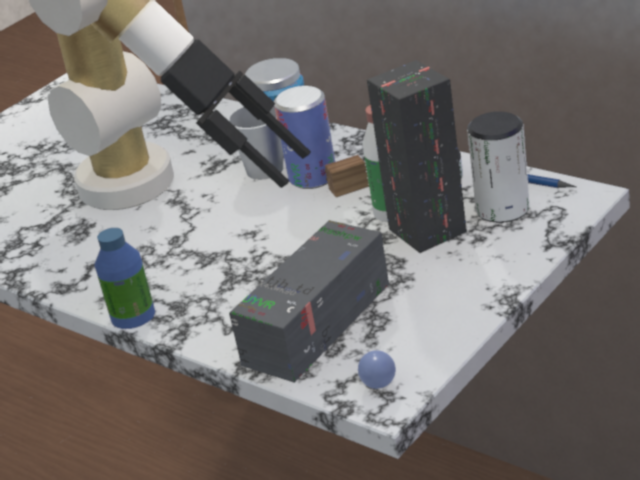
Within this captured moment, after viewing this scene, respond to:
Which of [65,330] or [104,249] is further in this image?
[65,330]

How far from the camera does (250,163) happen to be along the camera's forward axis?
5.830 feet

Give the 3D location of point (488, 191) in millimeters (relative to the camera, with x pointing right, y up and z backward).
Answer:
(201, 58, -1589)

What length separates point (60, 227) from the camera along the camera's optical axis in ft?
5.795

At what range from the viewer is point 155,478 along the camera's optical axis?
260.4 cm

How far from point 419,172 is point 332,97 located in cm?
76.2

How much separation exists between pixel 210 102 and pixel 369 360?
14.23 inches

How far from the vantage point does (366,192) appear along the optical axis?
1.721 m

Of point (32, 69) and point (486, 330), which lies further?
point (32, 69)

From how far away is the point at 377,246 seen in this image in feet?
4.919

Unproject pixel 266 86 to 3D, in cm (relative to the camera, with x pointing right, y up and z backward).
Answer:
(-7.3, 21.0, -182.1)

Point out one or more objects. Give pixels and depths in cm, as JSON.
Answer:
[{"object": "block", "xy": [346, 176], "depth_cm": 171.0}, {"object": "can", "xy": [310, 130], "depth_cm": 170.0}]

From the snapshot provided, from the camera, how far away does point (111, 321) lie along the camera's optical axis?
1556mm

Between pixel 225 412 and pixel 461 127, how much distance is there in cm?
92.1

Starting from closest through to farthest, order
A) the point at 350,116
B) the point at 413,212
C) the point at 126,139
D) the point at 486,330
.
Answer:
the point at 486,330 < the point at 413,212 < the point at 126,139 < the point at 350,116

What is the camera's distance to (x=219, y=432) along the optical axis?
269.1 centimetres

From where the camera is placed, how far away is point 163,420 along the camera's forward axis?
275.0cm

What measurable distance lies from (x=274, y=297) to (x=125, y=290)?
7.75 inches
